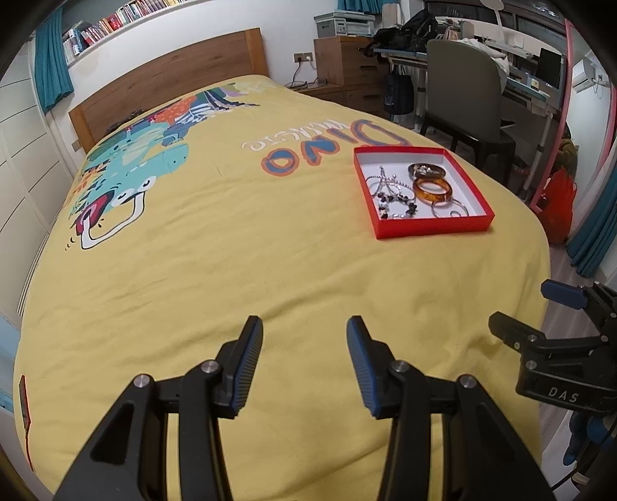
distance camera to the point at (190, 306): 28.1 centimeters
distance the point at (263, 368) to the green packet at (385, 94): Not found
the shallow red box distance from lens: 30.1 centimeters
the point at (117, 229) z-depth: 41.7 centimeters
3D dist the wooden headboard at (169, 80) to the point at (314, 160): 160.0 centimeters
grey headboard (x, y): Not in view
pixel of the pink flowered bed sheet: Not found
